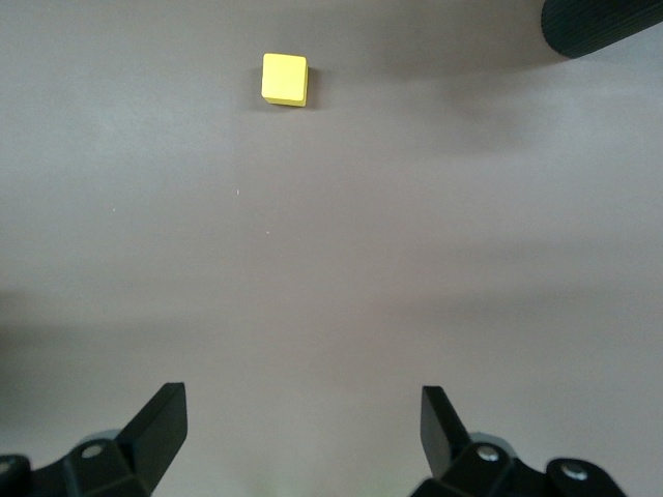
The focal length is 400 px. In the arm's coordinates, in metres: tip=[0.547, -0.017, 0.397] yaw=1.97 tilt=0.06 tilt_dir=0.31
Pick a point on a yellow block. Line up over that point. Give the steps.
Yellow block: pixel (284, 71)
Where the gripper would land: (324, 242)
Gap right in the picture ≈ -0.043 m
Gap up in the picture ≈ 0.214 m
Picture right, in the arm's axes = (cos(yaw), sin(yaw)) = (cos(1.97), sin(1.97)) = (-0.389, 0.921)
Picture up, in the arm's axes = (-sin(yaw), cos(yaw)) = (-0.921, -0.389)
Move = gap right × picture right + gap up × picture up = -0.043 × (-0.389, 0.921) + 0.214 × (-0.921, -0.389) = (-0.180, -0.123) m
New position = tip + move = (0.547, -0.017) + (-0.180, -0.123) = (0.367, -0.140) m
Length of the move = √((-0.180)² + (-0.123)²) = 0.218 m
Lined up before the move (within 0.02 m)? 0.218 ≥ 0.02, so no
